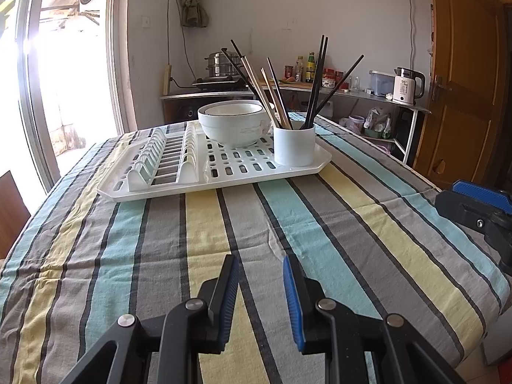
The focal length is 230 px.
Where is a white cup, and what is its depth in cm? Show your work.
Position in the image: (293, 146)
Opposite edges: (274, 143), (314, 143)
Apparent size = 314 - 274 = 40 px
Physical size ≈ 6.4 cm
Distance from the camera = focal length · physical size / apparent size = 230 · 6.4 / 40 = 36.8 cm
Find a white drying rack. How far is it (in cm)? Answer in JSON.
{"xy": [163, 165], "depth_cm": 38.3}
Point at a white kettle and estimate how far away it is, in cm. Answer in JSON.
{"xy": [404, 91], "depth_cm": 106.7}
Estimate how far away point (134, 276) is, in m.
0.188
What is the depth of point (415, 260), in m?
0.203
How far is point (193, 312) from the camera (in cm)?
7.5
